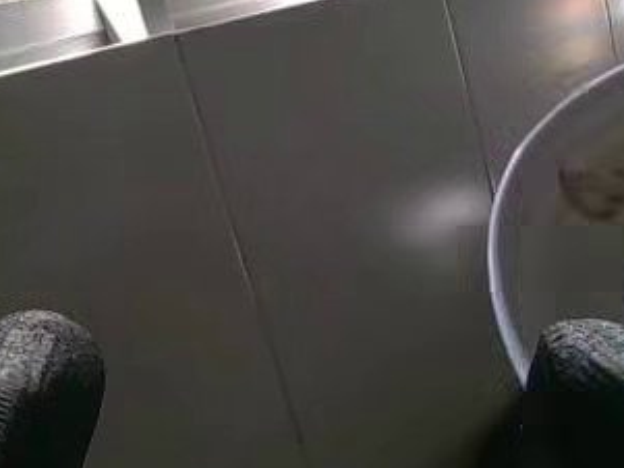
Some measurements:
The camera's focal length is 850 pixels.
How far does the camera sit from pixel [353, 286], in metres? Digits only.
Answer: 0.429
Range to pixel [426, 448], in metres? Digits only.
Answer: 0.463
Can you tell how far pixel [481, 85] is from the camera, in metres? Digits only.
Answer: 0.526
